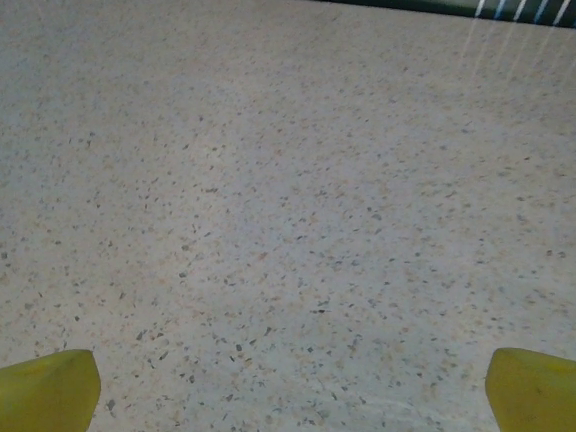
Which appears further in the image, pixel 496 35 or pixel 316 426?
pixel 496 35

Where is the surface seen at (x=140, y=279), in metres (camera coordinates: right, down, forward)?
(-0.078, 0.034, 0.205)

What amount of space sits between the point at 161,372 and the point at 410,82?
0.279 m

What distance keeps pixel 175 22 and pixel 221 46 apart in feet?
0.235

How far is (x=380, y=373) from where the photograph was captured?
0.173 m

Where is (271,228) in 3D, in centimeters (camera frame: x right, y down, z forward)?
(-1.0, 0.7, 22.6)

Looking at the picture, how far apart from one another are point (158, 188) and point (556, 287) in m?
0.231

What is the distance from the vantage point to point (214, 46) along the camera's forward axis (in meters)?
0.358

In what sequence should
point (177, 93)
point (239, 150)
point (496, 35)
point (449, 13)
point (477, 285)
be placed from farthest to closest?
point (449, 13) > point (496, 35) > point (177, 93) > point (239, 150) > point (477, 285)

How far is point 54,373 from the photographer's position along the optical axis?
0.078 meters

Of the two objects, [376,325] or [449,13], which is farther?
[449,13]

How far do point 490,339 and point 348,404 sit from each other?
0.075 m

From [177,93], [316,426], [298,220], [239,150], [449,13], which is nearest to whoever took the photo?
[316,426]

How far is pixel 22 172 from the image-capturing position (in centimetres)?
25.6

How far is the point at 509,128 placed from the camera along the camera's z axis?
0.927ft

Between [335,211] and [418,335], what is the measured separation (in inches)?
3.31

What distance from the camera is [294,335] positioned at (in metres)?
0.185

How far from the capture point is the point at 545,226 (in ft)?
0.739

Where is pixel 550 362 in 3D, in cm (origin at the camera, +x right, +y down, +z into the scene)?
(5.5, 3.1, 8.0)

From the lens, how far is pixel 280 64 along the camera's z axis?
0.339m

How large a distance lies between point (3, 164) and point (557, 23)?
1.640 feet

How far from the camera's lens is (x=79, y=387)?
0.283 feet

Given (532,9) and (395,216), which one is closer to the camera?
(395,216)
